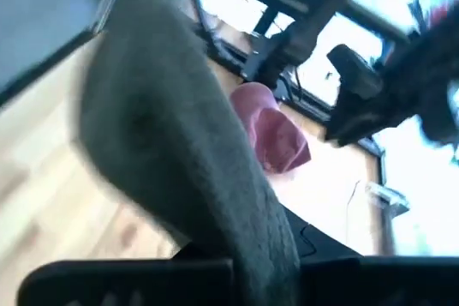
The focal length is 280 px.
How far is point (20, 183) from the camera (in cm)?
37.0
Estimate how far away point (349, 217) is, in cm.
59.1
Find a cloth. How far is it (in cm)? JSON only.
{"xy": [277, 138], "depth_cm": 56.0}
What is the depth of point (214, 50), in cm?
65.4
